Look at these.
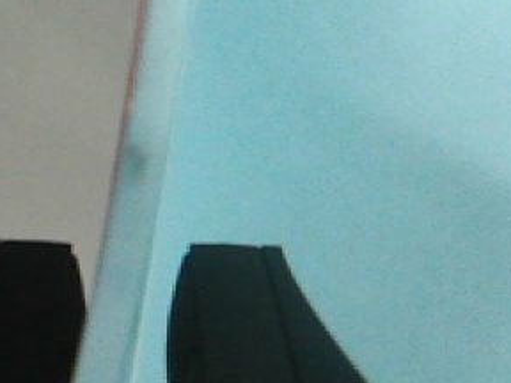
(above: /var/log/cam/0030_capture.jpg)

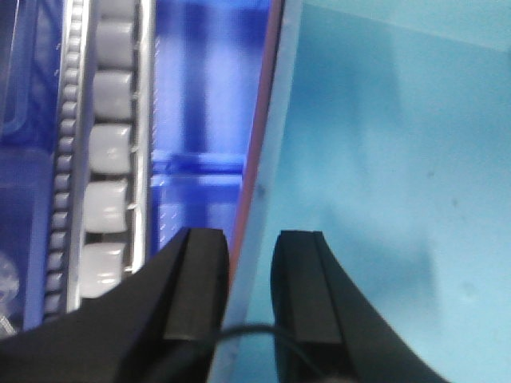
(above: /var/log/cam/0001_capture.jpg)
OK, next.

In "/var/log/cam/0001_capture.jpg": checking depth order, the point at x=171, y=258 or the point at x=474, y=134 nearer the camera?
point at x=171, y=258
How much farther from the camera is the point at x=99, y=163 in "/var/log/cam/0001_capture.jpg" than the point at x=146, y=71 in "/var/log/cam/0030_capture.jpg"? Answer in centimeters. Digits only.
17.6
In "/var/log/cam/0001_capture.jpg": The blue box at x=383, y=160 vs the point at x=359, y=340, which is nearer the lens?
point at x=359, y=340
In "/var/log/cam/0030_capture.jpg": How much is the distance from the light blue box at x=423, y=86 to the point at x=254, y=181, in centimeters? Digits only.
4.3
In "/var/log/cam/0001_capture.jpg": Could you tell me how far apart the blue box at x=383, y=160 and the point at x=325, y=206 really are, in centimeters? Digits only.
3.9
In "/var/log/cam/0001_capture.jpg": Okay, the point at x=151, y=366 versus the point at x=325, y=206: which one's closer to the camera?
point at x=151, y=366
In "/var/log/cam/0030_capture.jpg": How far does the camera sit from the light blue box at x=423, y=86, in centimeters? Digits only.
20.1
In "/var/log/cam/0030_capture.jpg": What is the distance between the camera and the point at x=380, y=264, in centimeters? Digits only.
19.6
